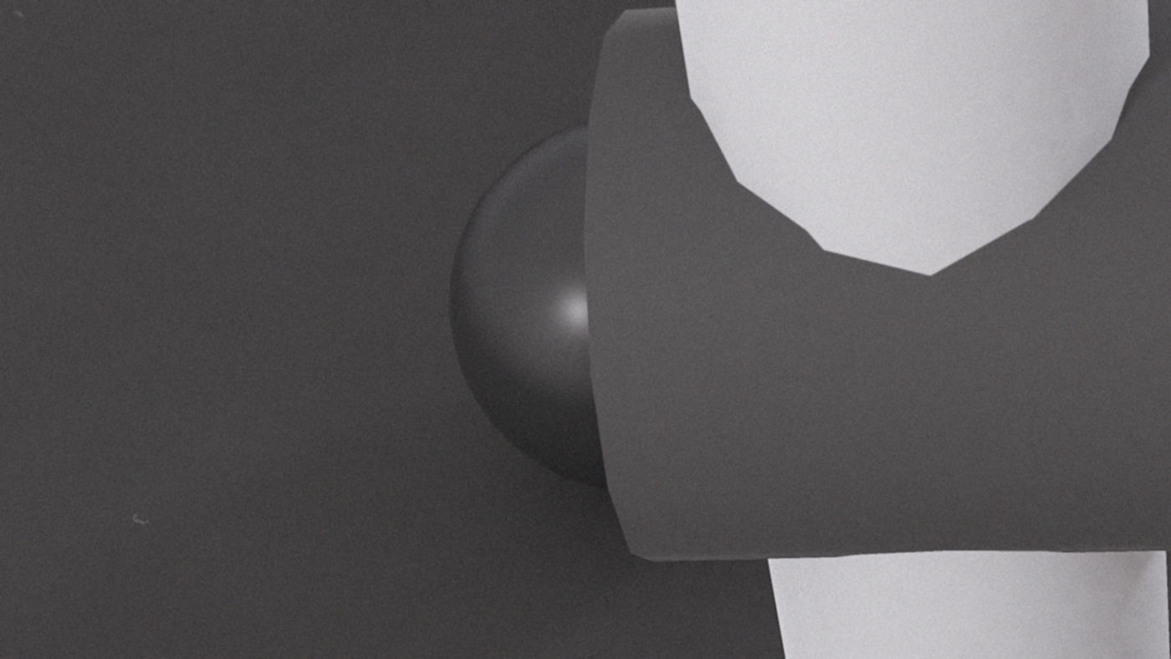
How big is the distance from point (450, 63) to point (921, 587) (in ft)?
1.069

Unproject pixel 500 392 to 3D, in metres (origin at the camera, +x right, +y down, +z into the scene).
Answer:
(-0.014, 0.011, 0.484)

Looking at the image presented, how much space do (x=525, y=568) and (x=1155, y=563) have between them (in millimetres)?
196

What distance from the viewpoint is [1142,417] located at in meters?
0.280

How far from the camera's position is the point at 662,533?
11.84 inches

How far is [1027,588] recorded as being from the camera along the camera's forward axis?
310mm

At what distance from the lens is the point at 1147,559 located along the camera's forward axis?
32.3cm

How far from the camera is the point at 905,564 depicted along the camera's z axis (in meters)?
0.309

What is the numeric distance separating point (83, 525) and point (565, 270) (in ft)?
0.389

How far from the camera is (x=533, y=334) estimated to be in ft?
1.556

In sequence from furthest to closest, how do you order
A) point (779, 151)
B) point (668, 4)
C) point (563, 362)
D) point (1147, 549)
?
1. point (668, 4)
2. point (563, 362)
3. point (1147, 549)
4. point (779, 151)

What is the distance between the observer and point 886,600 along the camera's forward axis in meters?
0.314

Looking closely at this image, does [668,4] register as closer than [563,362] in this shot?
No

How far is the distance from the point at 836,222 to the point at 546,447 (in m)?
0.212

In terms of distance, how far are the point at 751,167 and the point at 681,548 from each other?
4.5 cm

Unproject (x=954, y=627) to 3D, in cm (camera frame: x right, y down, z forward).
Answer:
(4.1, 3.3, 31.4)

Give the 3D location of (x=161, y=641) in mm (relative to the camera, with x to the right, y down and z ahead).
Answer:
(-76, 56, 507)

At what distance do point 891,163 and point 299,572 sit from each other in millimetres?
262

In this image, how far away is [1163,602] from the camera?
33.3cm

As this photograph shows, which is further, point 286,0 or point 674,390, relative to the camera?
point 286,0

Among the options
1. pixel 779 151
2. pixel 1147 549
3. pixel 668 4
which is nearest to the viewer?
pixel 779 151

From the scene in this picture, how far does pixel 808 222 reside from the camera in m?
0.281
